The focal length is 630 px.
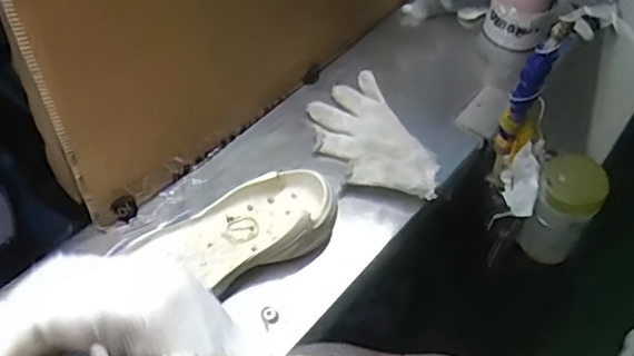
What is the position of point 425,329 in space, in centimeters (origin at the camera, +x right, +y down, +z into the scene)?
(21.9, 30.7, 127.8)

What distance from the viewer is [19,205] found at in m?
0.683

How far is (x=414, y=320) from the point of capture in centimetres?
128.9

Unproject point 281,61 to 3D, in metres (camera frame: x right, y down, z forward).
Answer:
(-0.042, -0.138, 0.750)

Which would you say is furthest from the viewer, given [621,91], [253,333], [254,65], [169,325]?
[621,91]

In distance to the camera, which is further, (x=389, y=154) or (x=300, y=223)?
(x=389, y=154)

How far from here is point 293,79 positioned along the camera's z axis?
770 mm

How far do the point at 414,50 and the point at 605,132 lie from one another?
16.99 inches

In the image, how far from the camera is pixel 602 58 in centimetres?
106.6

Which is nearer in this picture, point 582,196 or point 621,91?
point 582,196

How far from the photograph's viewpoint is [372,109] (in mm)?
746

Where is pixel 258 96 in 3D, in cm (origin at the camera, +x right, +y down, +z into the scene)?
(-6.8, -9.5, 73.6)

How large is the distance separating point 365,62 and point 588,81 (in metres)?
0.556

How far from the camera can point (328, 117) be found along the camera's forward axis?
0.743 metres

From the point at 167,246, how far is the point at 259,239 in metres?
0.087

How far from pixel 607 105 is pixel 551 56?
507mm

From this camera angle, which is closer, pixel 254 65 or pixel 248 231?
pixel 248 231

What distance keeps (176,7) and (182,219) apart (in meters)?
0.225

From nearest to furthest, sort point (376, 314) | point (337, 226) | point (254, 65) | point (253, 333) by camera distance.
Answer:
point (253, 333), point (337, 226), point (254, 65), point (376, 314)

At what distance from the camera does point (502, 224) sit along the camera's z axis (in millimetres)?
814

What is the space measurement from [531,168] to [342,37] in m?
0.286

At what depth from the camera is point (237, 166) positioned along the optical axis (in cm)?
69.2

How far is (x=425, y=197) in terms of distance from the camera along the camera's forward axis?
671 millimetres
